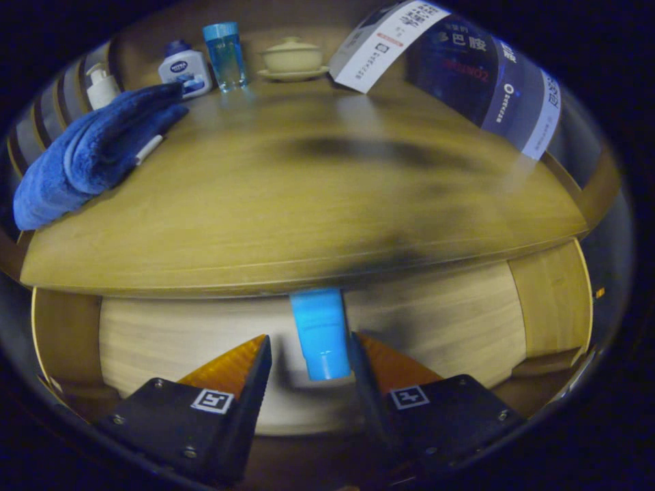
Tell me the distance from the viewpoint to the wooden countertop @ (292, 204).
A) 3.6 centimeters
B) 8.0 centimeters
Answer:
B) 8.0 centimeters
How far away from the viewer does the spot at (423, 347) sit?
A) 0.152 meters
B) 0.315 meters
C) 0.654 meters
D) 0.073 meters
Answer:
A) 0.152 meters
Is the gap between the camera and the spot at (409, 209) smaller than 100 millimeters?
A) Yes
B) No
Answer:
A) Yes
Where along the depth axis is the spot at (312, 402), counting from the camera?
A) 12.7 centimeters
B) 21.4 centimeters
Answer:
A) 12.7 centimeters
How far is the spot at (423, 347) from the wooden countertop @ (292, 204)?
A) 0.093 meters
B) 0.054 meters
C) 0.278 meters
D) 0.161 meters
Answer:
D) 0.161 meters
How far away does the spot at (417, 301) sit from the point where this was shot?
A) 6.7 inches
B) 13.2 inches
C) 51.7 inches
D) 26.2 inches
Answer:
A) 6.7 inches
